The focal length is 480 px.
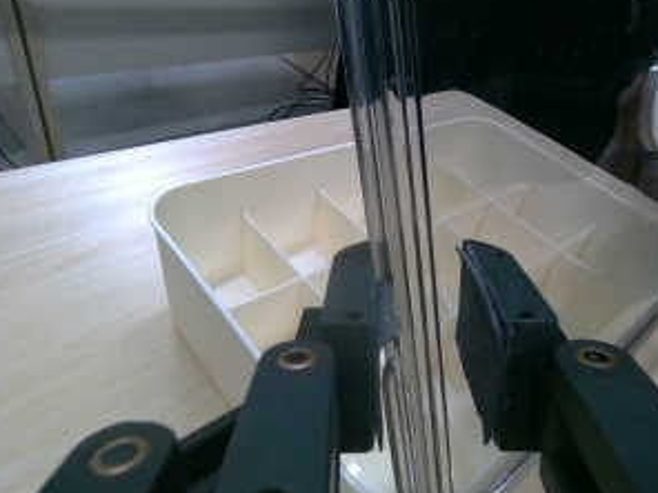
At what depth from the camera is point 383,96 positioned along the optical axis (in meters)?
0.078

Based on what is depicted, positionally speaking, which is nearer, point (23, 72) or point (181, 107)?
point (23, 72)

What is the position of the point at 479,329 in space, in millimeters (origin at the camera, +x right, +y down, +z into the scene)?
(28, 15, 86)

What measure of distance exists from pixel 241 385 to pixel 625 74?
21.7cm

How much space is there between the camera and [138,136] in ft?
5.362

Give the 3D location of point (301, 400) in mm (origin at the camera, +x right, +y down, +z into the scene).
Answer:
(-3, 20, 63)

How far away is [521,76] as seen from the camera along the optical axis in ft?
0.511

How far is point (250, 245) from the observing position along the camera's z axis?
29.7 cm

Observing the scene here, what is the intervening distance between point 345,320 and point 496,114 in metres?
0.100

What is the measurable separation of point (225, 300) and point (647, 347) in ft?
0.987

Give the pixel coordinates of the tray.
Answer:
(192, 263)

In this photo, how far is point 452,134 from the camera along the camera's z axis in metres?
0.125

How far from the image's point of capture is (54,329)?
27.2cm

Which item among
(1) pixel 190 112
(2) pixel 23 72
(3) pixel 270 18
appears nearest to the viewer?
(2) pixel 23 72

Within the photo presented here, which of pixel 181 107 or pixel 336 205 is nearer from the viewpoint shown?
pixel 336 205

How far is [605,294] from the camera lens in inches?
8.36

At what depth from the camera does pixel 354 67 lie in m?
0.078

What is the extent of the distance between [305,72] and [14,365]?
215.8 centimetres
